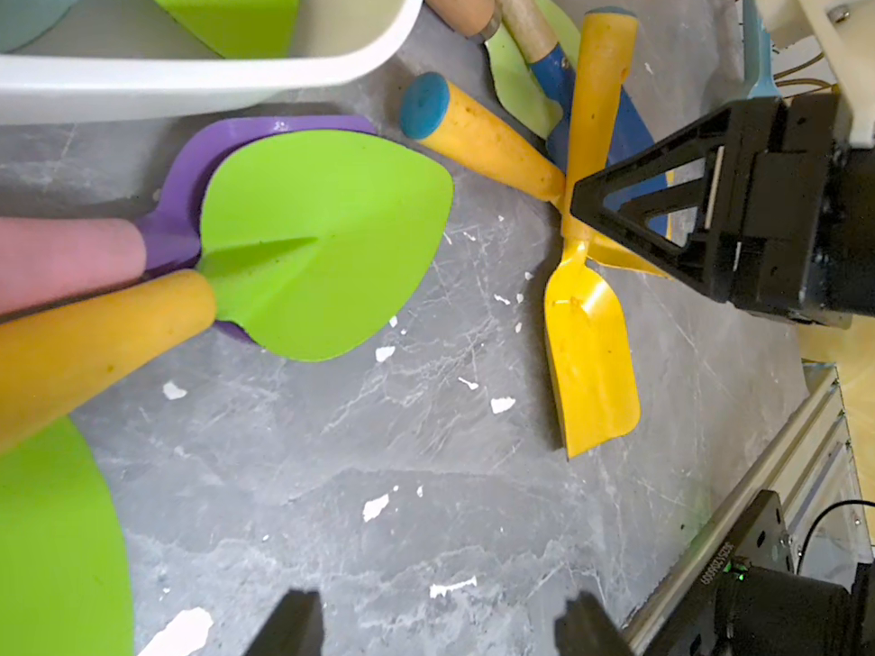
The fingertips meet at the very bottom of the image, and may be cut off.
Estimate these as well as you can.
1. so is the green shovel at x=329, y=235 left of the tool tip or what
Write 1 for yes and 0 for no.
1
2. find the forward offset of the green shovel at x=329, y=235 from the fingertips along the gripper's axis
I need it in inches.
Approximately 5.5 inches.
